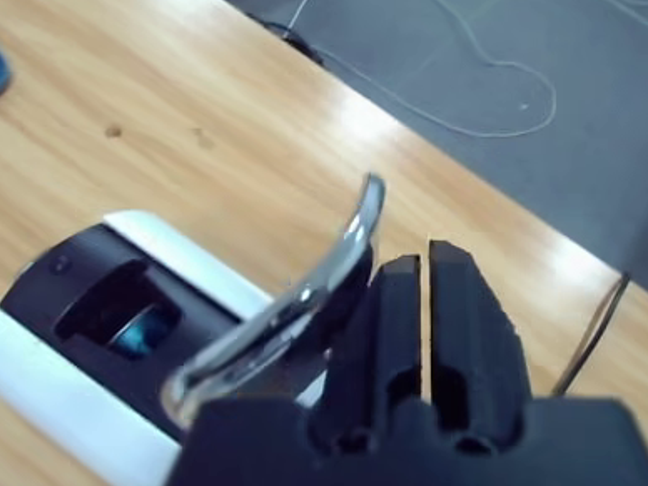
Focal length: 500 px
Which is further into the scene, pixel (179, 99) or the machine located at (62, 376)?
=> I'd go with pixel (179, 99).
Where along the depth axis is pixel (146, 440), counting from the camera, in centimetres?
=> About 19.3 cm.
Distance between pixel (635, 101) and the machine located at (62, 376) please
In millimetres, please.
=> 2130 mm
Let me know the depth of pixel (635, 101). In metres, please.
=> Looks like 1.786 m.
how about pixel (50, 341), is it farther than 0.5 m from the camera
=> no
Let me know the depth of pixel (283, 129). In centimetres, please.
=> Depth: 55.4 cm.
